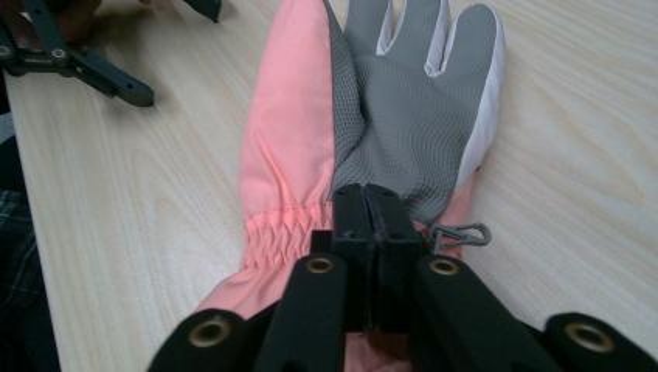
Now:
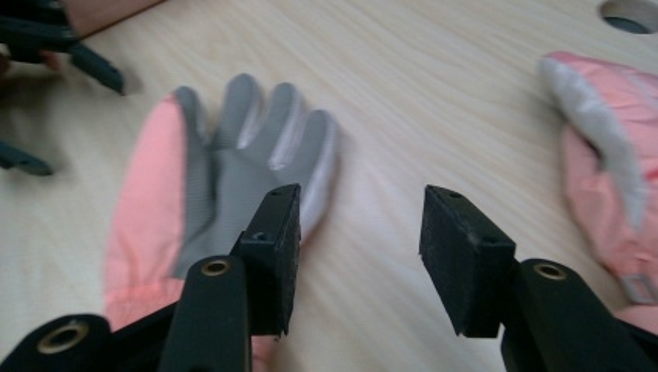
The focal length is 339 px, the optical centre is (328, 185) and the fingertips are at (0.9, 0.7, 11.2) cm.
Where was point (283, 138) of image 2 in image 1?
[435, 41]
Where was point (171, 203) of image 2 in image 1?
[319, 111]
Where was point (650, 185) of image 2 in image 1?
out of view
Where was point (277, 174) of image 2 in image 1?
[435, 81]
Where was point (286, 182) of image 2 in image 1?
[447, 91]
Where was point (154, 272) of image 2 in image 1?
[309, 192]
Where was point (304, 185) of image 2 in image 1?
[478, 91]
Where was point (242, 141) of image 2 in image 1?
[380, 48]
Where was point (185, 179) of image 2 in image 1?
[331, 81]
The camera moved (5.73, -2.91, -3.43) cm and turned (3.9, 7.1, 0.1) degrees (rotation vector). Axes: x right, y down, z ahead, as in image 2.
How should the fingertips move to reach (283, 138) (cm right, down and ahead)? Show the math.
In image 1: (435, 41)
Lens distortion: small
Corrected for the turn = (435, 41) rotated by (-3.9, -7.1, -0.1) degrees = (388, 71)
Disparity in x = 388 - 283 = 105 px
Pixels from centre = 388 - 328 = 60 px
Depth = (focal length × move right - pixels from centre × move ahead) / disparity = (339 × 5.73 - 60 × (-3.43)) / 105 = (1942.47 - (-205.8)) / 105 = 2148.27 / 105 = 20.5 cm
Right of the camera = (x - centre x) × depth / focal length = (283 - 328) × 20.5 / 339 = -2.7 cm
Down from the camera = (y - centre y) × depth / focal length = (138 - 185) × 20.5 / 339 = -2.8 cm
From the fingertips = (right, down, depth) - fingertips = (-2.7, -2.8, 20.5) - (0.9, 0.7, 11.2) = (-3.6, -3.5, 9.3) cm
Is that point where the fingertips would close? no
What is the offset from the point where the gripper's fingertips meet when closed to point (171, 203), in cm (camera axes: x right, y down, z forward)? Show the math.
In image 1: (319, 111)
Lens distortion: small
Corrected for the turn = (319, 111) rotated by (-3.9, -7.1, -0.1) degrees = (277, 134)
Disparity in x = 277 - 171 = 106 px
Pixels from centre = 277 - 328 = -51 px
Depth = (focal length × move right - pixels from centre × move ahead) / disparity = (339 × 5.73 - (-51) × (-3.43)) / 106 = (1942.47 - 174.93) / 106 = 1767.54 / 106 = 16.7 cm
Right of the camera = (x - centre x) × depth / focal length = (171 - 328) × 16.7 / 339 = -7.7 cm
Down from the camera = (y - centre y) × depth / focal length = (203 - 185) × 16.7 / 339 = 0.9 cm
From the fingertips = (right, down, depth) - fingertips = (-7.7, 0.9, 16.7) - (0.9, 0.7, 11.2) = (-8.6, 0.2, 5.5) cm
Is that point where the fingertips would close? no
